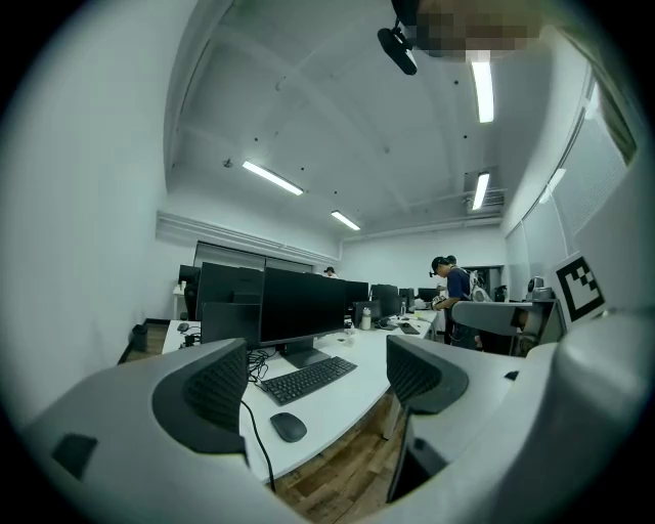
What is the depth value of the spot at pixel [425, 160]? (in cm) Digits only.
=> 233.4
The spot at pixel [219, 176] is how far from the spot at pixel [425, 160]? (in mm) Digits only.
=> 4286
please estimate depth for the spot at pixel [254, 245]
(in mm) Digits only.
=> 3355
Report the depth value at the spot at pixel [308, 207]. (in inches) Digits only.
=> 163.8
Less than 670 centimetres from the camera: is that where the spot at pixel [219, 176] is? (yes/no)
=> yes
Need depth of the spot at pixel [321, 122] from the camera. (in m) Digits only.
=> 1.867
